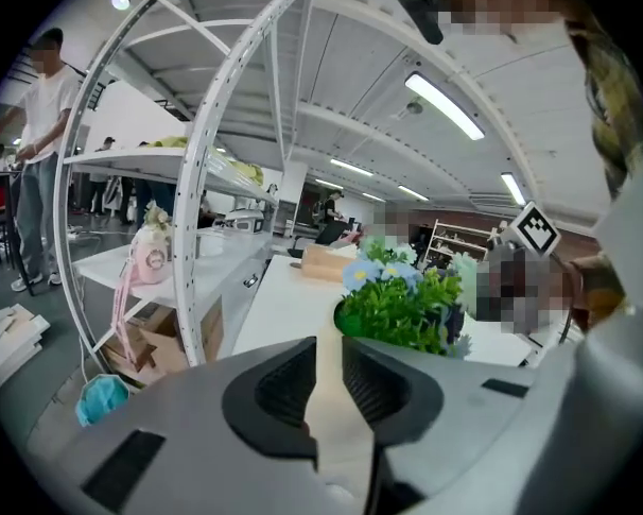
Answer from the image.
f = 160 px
Of the surface at column 254, row 139 and the shelf rack seen at column 215, row 168, the shallower in depth is the shelf rack seen at column 215, row 168.
Of the surface at column 275, row 158 and the tabletop seen at column 283, row 307, the one with the larger depth is the surface at column 275, row 158.
The distance from the camera to the wooden tray seen at column 326, row 262 is 46.8 cm.
